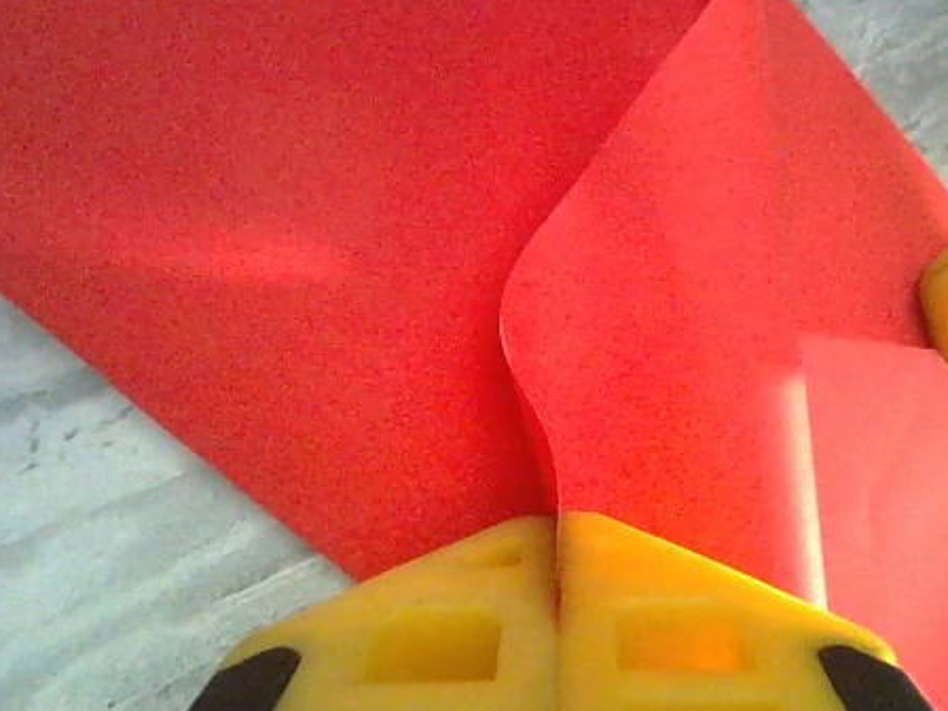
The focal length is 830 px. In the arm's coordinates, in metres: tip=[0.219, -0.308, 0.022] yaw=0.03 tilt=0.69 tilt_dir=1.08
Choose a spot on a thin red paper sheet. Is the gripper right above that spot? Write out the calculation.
Thin red paper sheet: pixel (250, 47)
Going straight down, the gripper lands at: (530, 550)
Gap right in the picture ≈ -0.034 m
Gap up in the picture ≈ 0.056 m
Picture right, in the arm's axes = (cos(yaw), sin(yaw)) = (cos(0.03), sin(0.03)) = (1.000, 0.030)
Picture up, in the arm's axes = (-sin(yaw), cos(yaw)) = (-0.030, 1.000)
Move = gap right × picture right + gap up × picture up = -0.034 × (1.000, 0.030) + 0.056 × (-0.030, 1.000) = (-0.036, 0.055) m
New position = tip + move = (0.219, -0.308) + (-0.036, 0.055) = (0.183, -0.253) m
Length of the move = √((-0.036)² + 0.055²) = 0.066 m
Lined up (within 0.02 m)? 0.066 ≥ 0.02, so no
